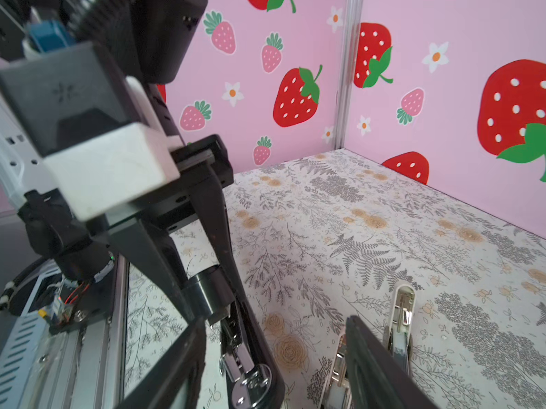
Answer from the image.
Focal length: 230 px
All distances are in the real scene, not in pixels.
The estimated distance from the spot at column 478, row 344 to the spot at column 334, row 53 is 78.3 centimetres.
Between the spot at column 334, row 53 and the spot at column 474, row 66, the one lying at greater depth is the spot at column 334, row 53.
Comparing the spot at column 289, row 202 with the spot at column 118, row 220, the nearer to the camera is the spot at column 118, row 220.
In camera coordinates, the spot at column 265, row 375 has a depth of 14.3 centimetres.
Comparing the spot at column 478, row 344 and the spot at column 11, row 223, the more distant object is the spot at column 11, row 223.
